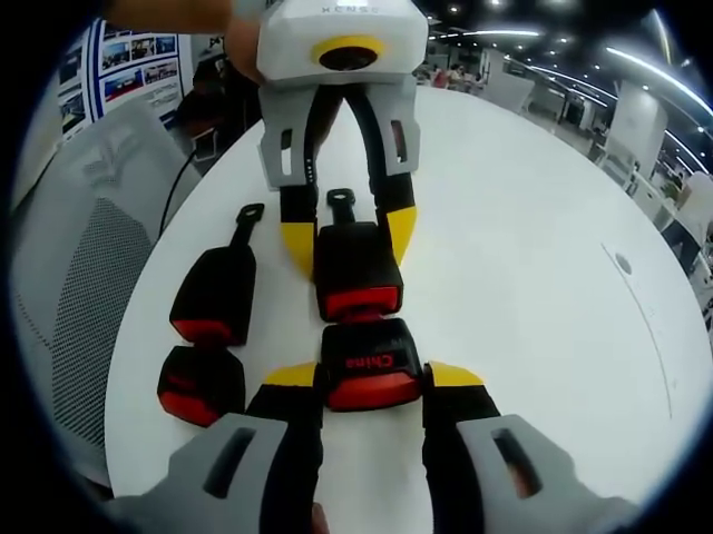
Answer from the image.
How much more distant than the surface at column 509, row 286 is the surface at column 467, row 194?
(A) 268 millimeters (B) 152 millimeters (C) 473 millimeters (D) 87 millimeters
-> (D) 87 millimeters
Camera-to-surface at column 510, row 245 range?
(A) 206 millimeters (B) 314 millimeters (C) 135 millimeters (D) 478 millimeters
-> (A) 206 millimeters
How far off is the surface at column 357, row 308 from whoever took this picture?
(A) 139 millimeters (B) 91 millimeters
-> (A) 139 millimeters
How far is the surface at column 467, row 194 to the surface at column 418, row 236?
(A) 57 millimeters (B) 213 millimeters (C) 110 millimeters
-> (C) 110 millimeters
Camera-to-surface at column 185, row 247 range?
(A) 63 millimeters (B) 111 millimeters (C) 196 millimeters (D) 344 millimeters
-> (C) 196 millimeters
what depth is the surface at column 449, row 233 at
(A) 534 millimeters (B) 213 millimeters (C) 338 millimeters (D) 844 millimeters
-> (B) 213 millimeters
